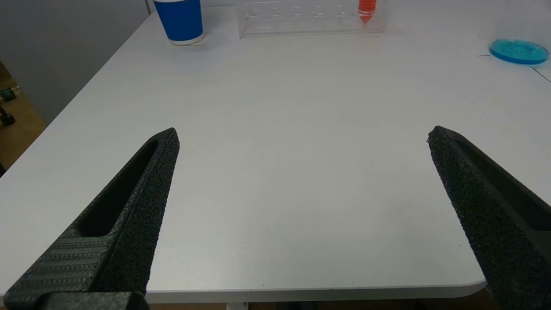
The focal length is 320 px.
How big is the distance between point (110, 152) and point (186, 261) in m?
0.17

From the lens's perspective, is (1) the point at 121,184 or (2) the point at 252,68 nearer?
(1) the point at 121,184

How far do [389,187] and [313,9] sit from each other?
392 mm

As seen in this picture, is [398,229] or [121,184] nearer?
[121,184]

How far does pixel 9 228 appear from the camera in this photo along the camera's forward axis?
273 mm

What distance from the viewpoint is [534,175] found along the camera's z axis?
0.27 metres

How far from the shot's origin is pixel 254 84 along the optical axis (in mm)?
418

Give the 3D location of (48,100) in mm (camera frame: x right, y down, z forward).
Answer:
(-655, -158, 922)

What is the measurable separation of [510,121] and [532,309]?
331 millimetres

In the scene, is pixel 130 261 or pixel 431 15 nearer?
pixel 130 261

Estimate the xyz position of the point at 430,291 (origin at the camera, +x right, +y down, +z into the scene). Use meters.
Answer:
(0.107, 0.094, 0.218)

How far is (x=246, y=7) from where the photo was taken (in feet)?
1.83

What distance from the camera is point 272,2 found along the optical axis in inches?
21.72

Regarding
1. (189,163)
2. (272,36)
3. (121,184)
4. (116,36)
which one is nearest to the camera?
(121,184)

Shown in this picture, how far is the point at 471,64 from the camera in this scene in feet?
1.38

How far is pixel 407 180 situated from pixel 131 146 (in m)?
0.28

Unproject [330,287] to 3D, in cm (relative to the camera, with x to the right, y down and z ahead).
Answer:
(3.8, 9.0, 21.9)

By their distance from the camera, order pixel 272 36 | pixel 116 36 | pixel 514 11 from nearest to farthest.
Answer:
pixel 514 11
pixel 272 36
pixel 116 36

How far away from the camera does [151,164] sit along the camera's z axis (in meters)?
0.10

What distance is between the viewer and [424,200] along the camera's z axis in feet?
0.87

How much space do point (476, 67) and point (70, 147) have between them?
0.51 m

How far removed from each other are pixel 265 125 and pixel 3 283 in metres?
0.25

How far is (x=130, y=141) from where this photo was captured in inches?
13.69
